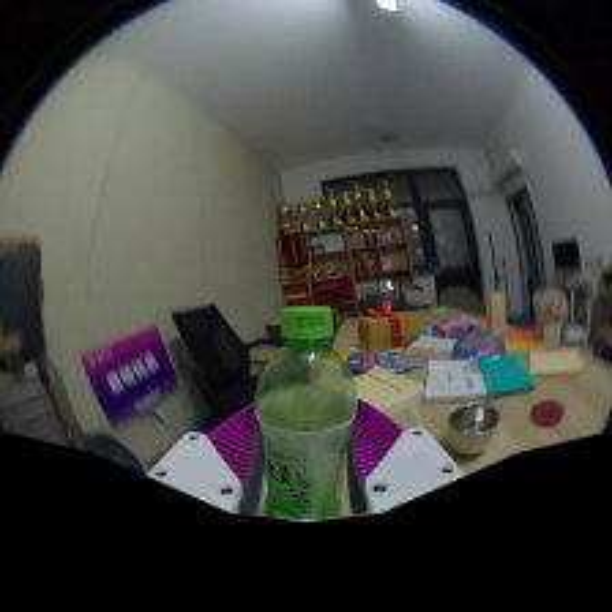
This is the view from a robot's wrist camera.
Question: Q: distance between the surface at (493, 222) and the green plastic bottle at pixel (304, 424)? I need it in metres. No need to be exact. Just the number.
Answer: 4.3

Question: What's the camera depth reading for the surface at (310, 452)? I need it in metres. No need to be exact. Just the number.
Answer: 0.1

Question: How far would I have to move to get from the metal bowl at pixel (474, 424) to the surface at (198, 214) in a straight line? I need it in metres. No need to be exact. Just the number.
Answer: 2.0

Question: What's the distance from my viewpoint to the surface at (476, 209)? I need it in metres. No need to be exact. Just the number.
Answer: 2.8

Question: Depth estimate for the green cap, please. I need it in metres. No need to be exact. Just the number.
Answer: 0.1

